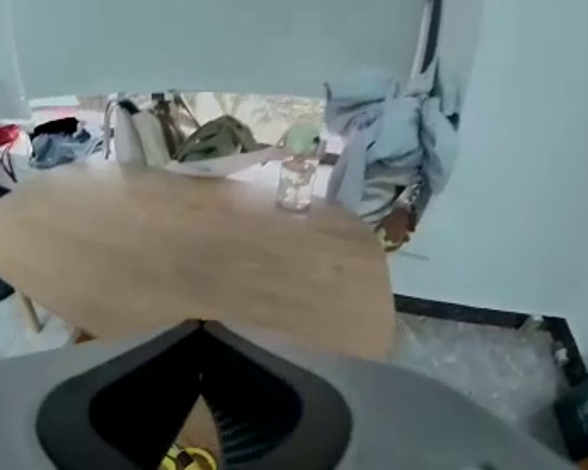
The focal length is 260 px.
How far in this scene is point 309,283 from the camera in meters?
0.45

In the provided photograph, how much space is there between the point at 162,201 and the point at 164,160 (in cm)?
21.8

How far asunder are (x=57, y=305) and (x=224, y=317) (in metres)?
0.27

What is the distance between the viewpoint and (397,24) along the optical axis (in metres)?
0.65

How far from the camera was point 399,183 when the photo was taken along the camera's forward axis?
63.8 cm

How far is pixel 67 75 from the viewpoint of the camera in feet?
2.21

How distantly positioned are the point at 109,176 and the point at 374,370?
0.78m

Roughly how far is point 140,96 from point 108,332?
35.54 inches

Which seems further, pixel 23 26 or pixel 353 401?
pixel 23 26

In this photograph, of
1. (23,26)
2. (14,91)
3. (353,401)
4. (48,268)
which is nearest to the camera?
(353,401)

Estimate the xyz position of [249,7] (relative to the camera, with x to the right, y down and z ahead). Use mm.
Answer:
(-84, -692, 611)

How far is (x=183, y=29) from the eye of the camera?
2.078 feet

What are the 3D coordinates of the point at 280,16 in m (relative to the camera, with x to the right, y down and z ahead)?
(0.006, -0.656, 0.633)

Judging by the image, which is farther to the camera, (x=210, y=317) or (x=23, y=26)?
(x=23, y=26)

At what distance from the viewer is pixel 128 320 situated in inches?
12.57

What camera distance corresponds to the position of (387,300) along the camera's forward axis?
45.3 cm

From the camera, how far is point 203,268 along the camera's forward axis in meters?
0.43
